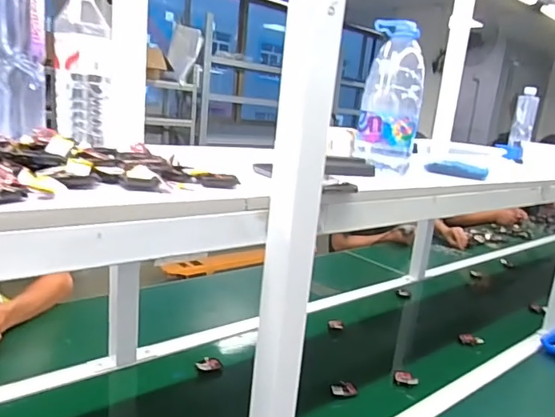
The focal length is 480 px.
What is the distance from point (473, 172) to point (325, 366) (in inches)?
22.83

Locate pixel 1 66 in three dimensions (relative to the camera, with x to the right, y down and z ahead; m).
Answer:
(-0.318, -0.164, 0.583)

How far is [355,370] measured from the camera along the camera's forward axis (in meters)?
1.45

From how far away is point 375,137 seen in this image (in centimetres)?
75.1

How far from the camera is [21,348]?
101.9 centimetres

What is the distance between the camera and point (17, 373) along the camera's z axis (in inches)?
40.10

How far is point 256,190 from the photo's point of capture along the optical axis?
1.726 feet

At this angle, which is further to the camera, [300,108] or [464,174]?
[464,174]

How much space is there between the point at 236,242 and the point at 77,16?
0.38 m

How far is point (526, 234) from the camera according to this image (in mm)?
1920

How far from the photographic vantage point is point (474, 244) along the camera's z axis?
1.78 metres

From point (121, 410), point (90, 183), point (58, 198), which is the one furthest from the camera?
point (121, 410)

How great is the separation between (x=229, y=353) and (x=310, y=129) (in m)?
0.57

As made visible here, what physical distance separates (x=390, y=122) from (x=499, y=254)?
3.944ft

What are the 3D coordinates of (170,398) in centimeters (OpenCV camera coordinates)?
(-20.5, 36.7, 92.8)

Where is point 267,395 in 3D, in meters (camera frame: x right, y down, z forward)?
(-0.011, 0.217, 0.549)

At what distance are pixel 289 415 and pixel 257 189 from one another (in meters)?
0.27

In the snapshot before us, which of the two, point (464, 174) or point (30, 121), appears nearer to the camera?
point (30, 121)

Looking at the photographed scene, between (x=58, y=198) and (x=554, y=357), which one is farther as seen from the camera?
(x=554, y=357)

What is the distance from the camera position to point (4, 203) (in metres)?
0.39

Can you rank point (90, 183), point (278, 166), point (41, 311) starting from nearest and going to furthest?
point (90, 183)
point (278, 166)
point (41, 311)

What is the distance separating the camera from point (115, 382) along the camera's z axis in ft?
3.00

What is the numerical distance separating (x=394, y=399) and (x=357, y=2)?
6.042ft
